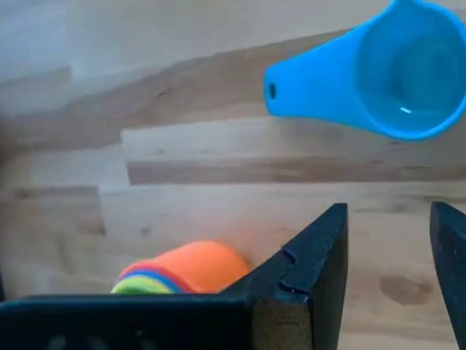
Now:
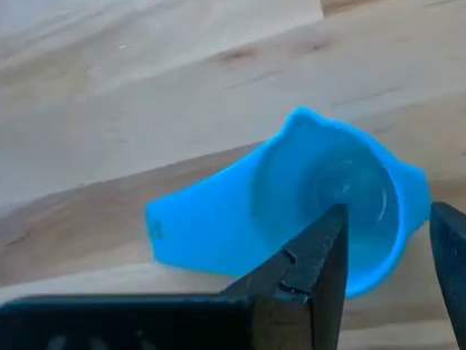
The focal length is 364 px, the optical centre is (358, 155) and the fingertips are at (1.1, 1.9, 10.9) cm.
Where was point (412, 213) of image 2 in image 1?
out of view
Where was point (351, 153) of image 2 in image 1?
[438, 35]
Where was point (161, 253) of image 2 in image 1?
[276, 107]
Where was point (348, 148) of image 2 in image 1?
[437, 30]
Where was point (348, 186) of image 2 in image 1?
[430, 64]
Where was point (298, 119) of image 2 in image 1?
[402, 0]
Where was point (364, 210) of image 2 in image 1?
[439, 86]
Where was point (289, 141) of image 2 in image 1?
[391, 19]
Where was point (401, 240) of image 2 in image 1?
out of view
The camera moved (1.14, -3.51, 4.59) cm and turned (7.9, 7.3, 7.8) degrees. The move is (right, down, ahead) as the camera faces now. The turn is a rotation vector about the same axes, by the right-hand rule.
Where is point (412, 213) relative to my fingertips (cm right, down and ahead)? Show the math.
Same point in image 1: out of view, so can't triangulate
Estimated depth: about 11.7 cm
Right of the camera = (x - centre x) * depth / focal length = (412 - 358) * 11.7 / 364 = 1.7 cm
Down from the camera = (y - centre y) * depth / focal length = (213 - 155) * 11.7 / 364 = 1.9 cm
Offset = (right, down, depth) - fingertips = (1.7, 1.9, 11.7) - (1.1, 1.9, 10.9) = (0.6, 0.0, 0.8) cm
Between the fingers? maybe
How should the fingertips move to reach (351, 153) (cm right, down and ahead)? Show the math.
Same point in image 1: (438, 35)
Lens distortion: small
With the camera's turn undone = (438, 35) rotated by (-7.9, -7.3, -7.8) degrees = (376, 84)
Parallax in y = 84 - 153 = -69 px
Pixels from centre = 84 - 155 = -71 px
Depth = (focal length * move down - pixels from centre * move ahead) / parallax = (364 * (-3.51) - (-71) * 4.59) / (-69) = (-1277.64 - (-325.89)) / (-69) = -951.75 / (-69) = 13.8 cm
Right of the camera = (x - centre x) * depth / focal length = (351 - 358) * 13.8 / 364 = -0.3 cm
Down from the camera = (y - centre y) * depth / focal length = (153 - 155) * 13.8 / 364 = -0.1 cm
Offset = (right, down, depth) - fingertips = (-0.3, -0.1, 13.8) - (1.1, 1.9, 10.9) = (-1.4, -2.0, 2.9) cm
Between the fingers? no
